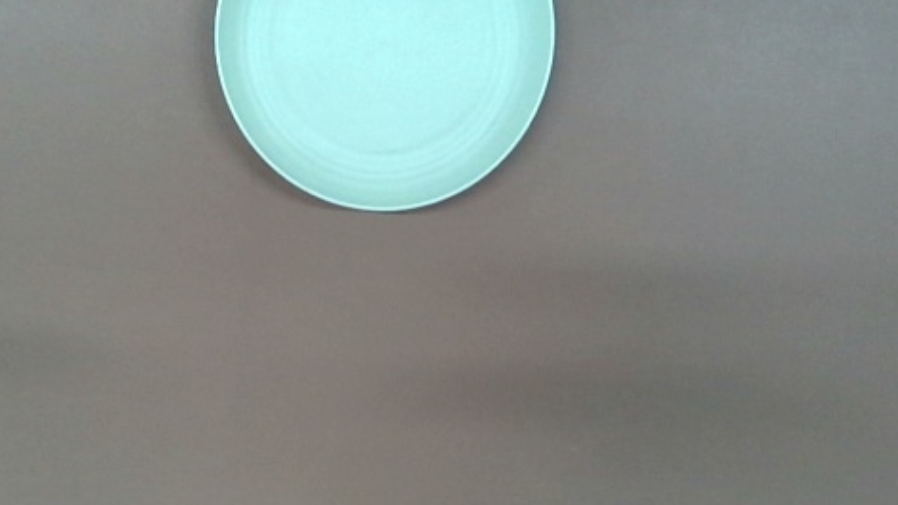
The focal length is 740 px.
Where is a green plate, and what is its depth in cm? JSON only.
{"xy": [384, 29], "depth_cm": 50.2}
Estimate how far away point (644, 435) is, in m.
0.582
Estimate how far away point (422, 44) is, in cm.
50.5
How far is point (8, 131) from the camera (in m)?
0.524
